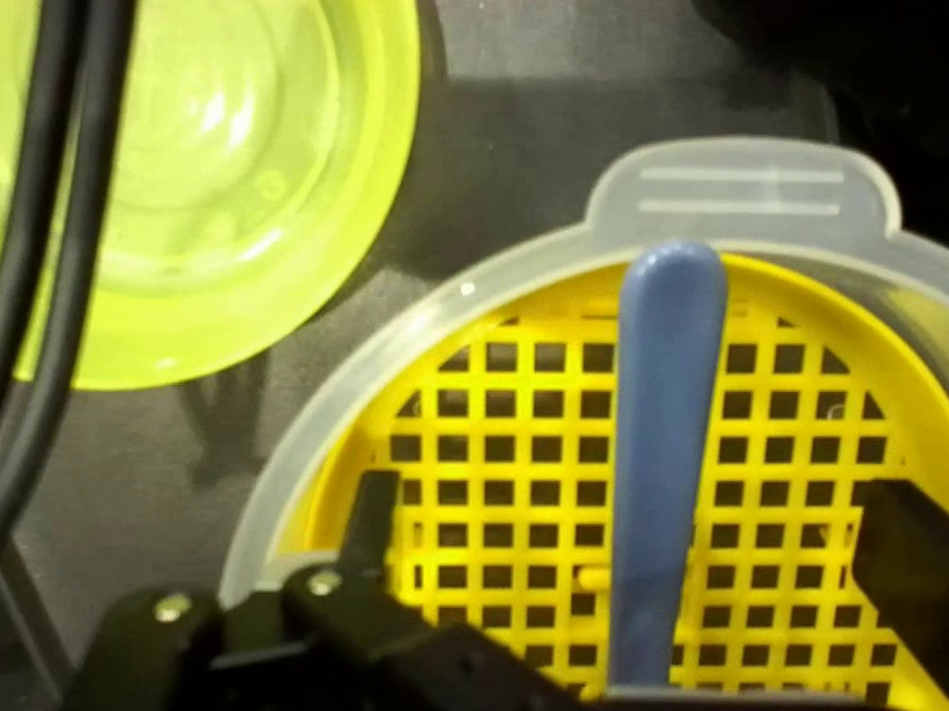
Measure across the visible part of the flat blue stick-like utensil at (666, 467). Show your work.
Actual size ≈ 1.6 cm
Endpoints: (614, 464), (701, 470)
Size in pixels = √((701 − 614)² + (470 − 464)²) = 87 px
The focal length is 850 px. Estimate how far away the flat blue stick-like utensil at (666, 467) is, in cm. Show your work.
Depth = focal length × actual size ÷ size in pixels = 850 × 1.6 ÷ 87 = 15.6 cm
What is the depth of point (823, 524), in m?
0.206
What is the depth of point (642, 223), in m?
0.136
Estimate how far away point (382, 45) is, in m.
0.162
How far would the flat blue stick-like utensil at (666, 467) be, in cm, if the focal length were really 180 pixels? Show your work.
Depth = focal length × actual size ÷ size in pixels = 180 × 1.6 ÷ 87 = 3.3 cm
